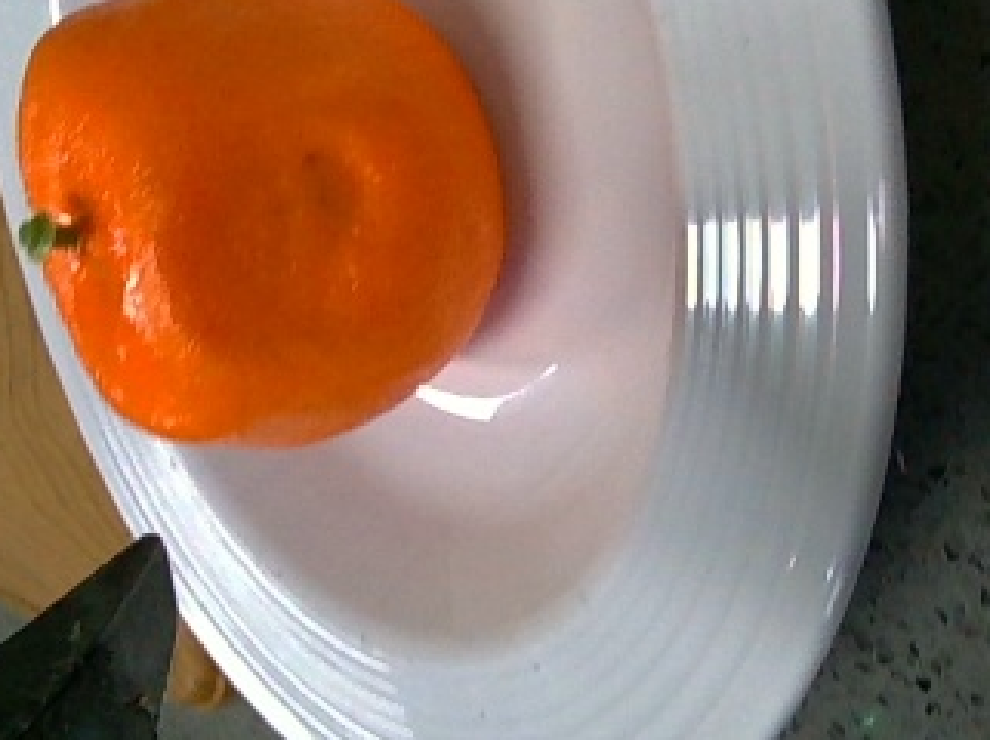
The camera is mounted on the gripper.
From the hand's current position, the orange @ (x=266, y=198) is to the left.
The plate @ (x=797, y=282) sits 32mm from the gripper's fingertips.
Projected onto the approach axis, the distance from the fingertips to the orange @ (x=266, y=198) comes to 66mm.
